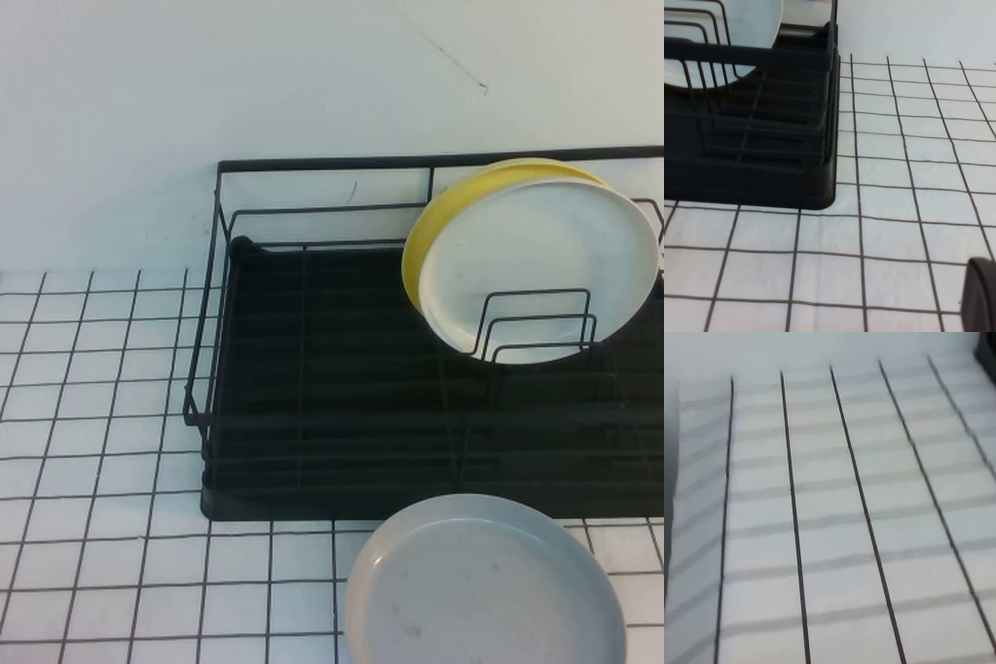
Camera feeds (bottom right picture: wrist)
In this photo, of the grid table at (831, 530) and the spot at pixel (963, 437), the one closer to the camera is the grid table at (831, 530).
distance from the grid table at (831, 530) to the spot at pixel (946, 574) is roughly 9.7 cm
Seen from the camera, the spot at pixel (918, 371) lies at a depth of 66.7 cm.
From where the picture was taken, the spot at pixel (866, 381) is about 65.2 cm away.
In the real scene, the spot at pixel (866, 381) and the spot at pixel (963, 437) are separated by 14.6 cm, point to point.
